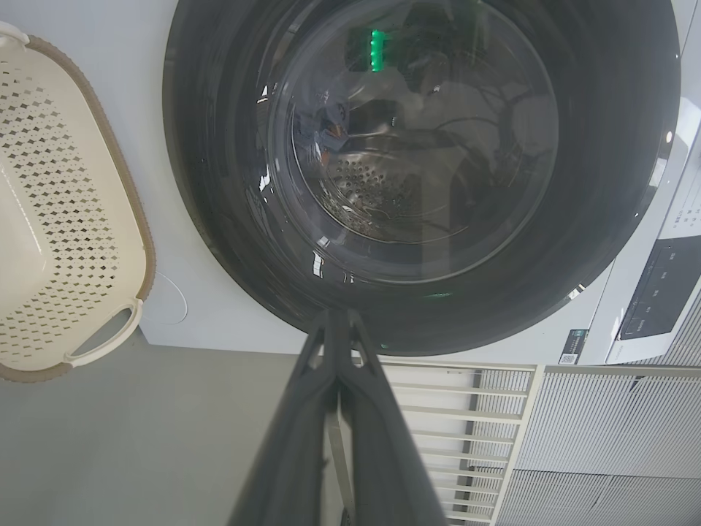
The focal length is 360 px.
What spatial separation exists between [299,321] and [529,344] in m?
0.296

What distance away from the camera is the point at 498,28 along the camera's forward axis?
11.78 inches

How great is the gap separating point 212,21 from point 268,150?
123 mm

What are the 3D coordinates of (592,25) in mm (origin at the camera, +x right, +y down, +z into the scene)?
(184, -181, 261)

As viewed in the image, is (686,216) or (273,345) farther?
(273,345)

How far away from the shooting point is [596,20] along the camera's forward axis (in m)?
0.257

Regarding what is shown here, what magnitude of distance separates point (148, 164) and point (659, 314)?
62.5cm

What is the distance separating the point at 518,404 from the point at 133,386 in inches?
24.60

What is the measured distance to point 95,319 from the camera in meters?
0.382

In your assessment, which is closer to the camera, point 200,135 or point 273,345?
point 200,135

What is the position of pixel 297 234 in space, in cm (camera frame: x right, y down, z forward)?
(-6.2, -3.2, 41.3)

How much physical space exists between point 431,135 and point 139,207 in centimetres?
34.8

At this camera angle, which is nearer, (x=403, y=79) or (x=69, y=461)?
(x=403, y=79)

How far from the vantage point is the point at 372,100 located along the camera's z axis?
1.168 feet

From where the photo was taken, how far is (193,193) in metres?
0.372

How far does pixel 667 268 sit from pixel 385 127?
0.344 m

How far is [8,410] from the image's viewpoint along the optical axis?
38.1 centimetres

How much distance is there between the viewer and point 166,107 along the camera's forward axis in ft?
1.085

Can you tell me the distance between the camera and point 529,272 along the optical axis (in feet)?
1.250

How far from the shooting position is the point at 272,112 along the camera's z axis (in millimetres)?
360

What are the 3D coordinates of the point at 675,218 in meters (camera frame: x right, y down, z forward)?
(0.328, -0.045, 0.354)
